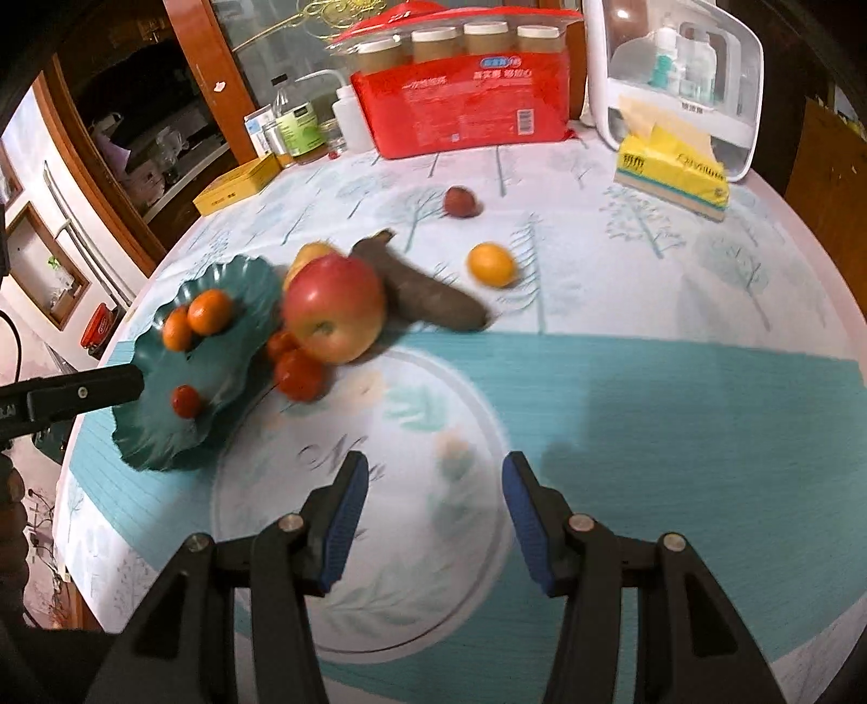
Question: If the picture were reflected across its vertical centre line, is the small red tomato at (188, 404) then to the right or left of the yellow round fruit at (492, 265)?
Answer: right

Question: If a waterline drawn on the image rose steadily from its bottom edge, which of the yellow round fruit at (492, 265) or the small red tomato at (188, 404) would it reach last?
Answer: the yellow round fruit

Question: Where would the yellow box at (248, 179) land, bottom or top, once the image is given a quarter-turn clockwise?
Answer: top

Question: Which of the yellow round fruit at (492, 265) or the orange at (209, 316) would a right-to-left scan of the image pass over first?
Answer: the yellow round fruit

